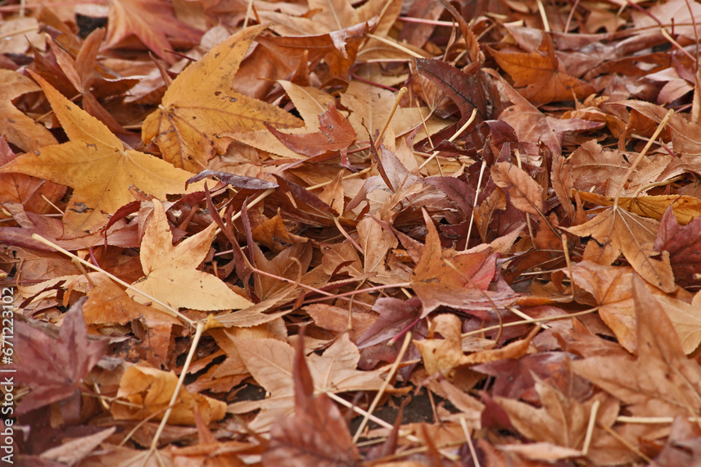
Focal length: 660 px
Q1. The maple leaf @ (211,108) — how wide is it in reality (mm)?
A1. The maple leaf @ (211,108) measures 96 millimetres across.

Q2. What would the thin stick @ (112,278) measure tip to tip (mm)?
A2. The true length of the thin stick @ (112,278), not its pixel size, is 93 millimetres.

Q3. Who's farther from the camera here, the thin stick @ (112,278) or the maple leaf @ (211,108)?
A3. Comparing the maple leaf @ (211,108) and the thin stick @ (112,278), the more distant object is the maple leaf.

